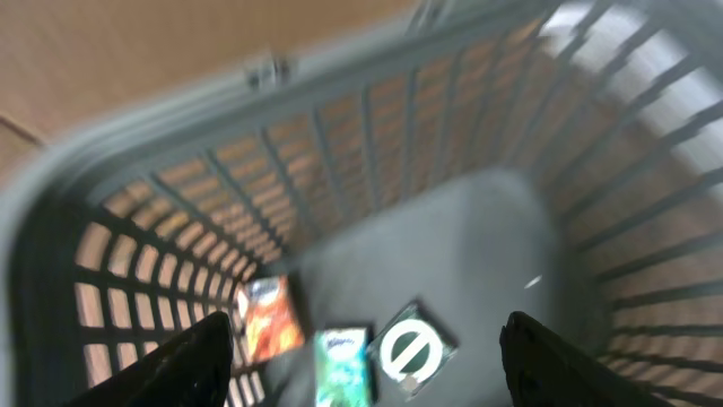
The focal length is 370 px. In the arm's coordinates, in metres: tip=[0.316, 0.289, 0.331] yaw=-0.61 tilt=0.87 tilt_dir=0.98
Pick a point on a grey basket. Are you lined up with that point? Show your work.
Grey basket: at (201, 193)
Spot straight below the gripper: (368, 355)
Offset right in the image ≈ -0.117 m
Offset up in the image ≈ 0.101 m
Image right, in the arm's axes = (cos(yaw), sin(yaw)) = (cos(-0.61), sin(-0.61)) = (0.820, -0.573)
Image up, in the arm's axes = (-sin(yaw), cos(yaw)) = (0.573, 0.820)
Move = offset right × image right + offset up × image up = -0.117 × (0.820, -0.573) + 0.101 × (0.573, 0.820) = (-0.038, 0.150) m
New position = tip + move = (0.316, 0.289) + (-0.038, 0.150) = (0.278, 0.439) m
Length of the move = √((-0.038)² + 0.150²) = 0.155 m
Lined up (within 0.02 m)? 0.155 ≥ 0.02, so no
